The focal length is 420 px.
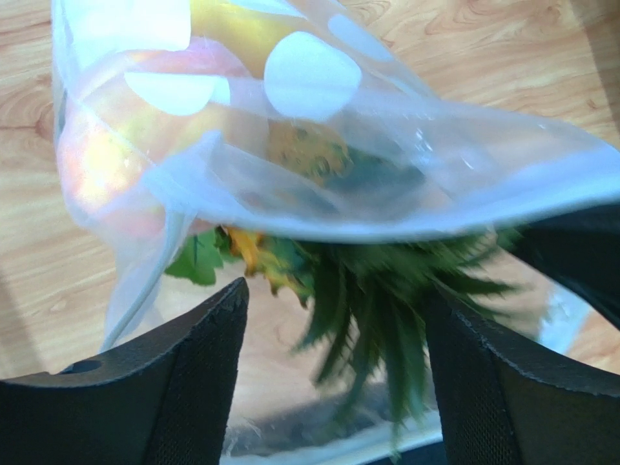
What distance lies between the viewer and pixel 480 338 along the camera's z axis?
91 millimetres

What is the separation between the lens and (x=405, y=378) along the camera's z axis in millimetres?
143

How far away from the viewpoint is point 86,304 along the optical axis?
0.277 metres

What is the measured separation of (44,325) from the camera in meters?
0.274

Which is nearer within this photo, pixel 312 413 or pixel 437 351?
pixel 437 351

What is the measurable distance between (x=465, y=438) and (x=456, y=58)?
0.277 meters

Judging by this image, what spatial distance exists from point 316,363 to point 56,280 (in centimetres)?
17.7

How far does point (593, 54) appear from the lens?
31.2cm

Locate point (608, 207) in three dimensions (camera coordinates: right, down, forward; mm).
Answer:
(67, -6, 90)

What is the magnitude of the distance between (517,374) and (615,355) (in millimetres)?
340

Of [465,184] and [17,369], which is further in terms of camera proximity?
[17,369]

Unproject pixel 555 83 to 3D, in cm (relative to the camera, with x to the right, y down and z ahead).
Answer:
(18.9, -11.5, 30.9)

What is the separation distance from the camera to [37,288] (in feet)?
0.896

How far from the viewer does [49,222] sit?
272 millimetres

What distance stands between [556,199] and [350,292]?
8.2cm

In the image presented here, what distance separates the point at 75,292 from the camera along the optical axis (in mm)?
276

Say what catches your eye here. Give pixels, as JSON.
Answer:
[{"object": "bag", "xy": [356, 145]}]

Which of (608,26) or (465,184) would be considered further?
(608,26)
